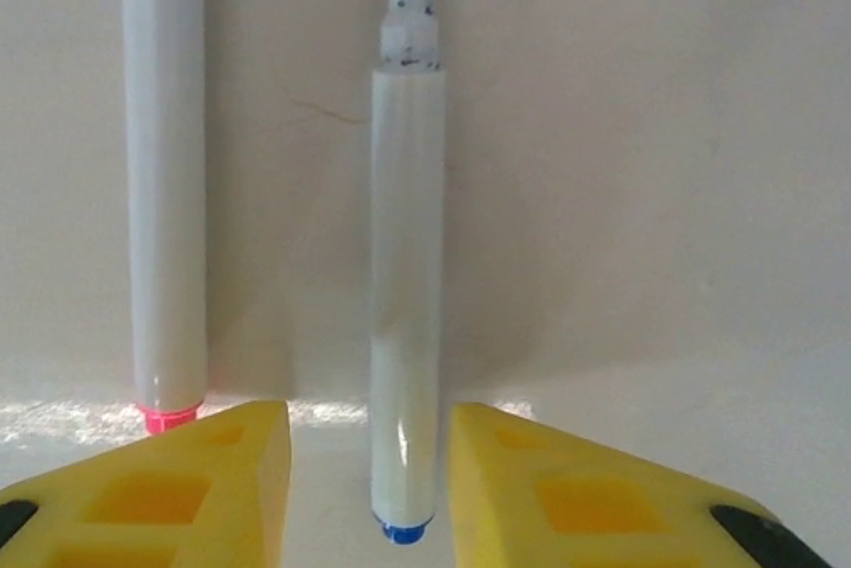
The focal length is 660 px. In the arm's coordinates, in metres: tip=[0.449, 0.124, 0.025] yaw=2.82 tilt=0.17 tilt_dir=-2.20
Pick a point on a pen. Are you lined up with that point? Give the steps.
Pen: pixel (409, 79)
Where the gripper would land: (368, 421)
Offset right in the image ≈ 0.005 m
Offset up in the image ≈ 0.050 m
Image right, in the arm's axes = (cos(yaw), sin(yaw)) = (cos(2.82), sin(2.82)) = (-0.949, 0.316)
Image up, in the arm's axes = (-sin(yaw), cos(yaw)) = (-0.316, -0.949)
Move = offset right × image right + offset up × image up = 0.005 × (-0.949, 0.316) + 0.050 × (-0.316, -0.949) = (-0.021, -0.046) m
Goal = tip + move = (0.449, 0.124) + (-0.021, -0.046) = (0.428, 0.078) m
Distance to move = √((-0.021)² + (-0.046)²) = 0.051 m
Lined up (within 0.02 m)? 0.051 ≥ 0.02, so no
